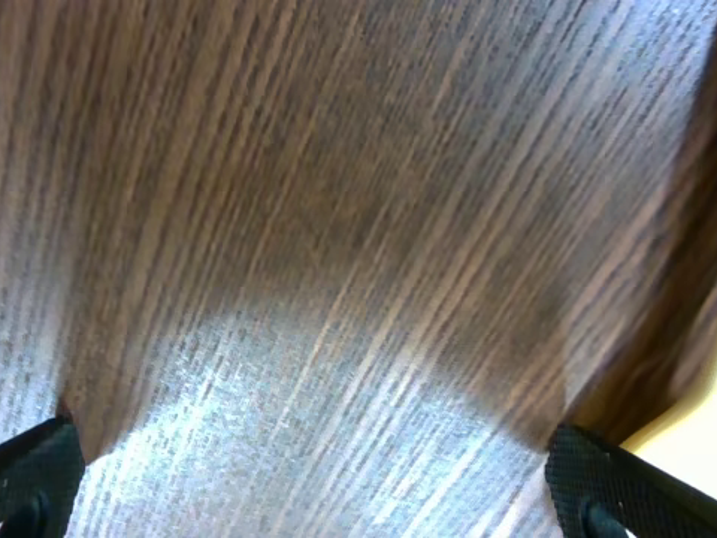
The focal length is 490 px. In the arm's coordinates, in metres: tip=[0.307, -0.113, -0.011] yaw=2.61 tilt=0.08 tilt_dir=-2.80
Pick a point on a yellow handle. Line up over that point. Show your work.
Yellow handle: at (698, 441)
Going straight down, the gripper lands at: (312, 436)
Gap right in the picture ≈ 0.076 m
Gap up in the picture ≈ 0.002 m
Picture right, in the arm's axes = (cos(yaw), sin(yaw)) = (cos(2.61), sin(2.61)) = (-0.862, 0.507)
Picture up, in the arm's axes = (-sin(yaw), cos(yaw)) = (-0.507, -0.862)
Move = gap right * picture right + gap up * picture up = 0.076 * (-0.862, 0.507) + 0.002 * (-0.507, -0.862) = (-0.067, 0.037) m
Goal = tip + move = (0.307, -0.113) + (-0.067, 0.037) = (0.240, -0.076) m
Distance to move = sqrt((-0.067)^2 + 0.037^2) = 0.077 m
Lined up before moving (within 0.02 m)? 0.077 >= 0.02, so no
